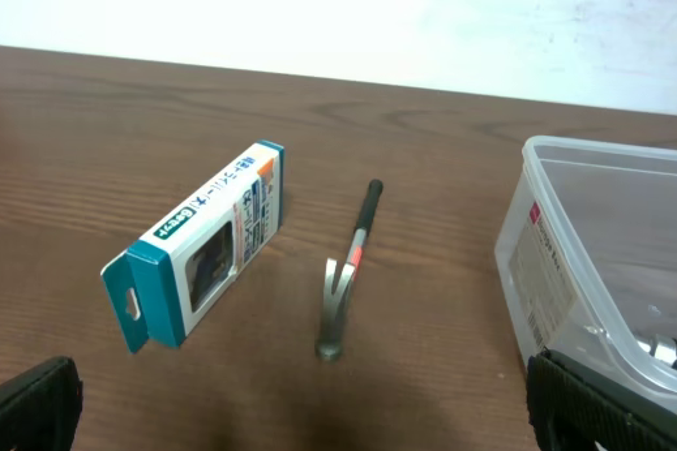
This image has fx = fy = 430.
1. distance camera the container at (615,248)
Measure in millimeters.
333
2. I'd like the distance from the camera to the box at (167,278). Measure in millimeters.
224
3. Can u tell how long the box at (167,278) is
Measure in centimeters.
14.4
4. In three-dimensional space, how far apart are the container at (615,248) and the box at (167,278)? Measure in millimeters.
334
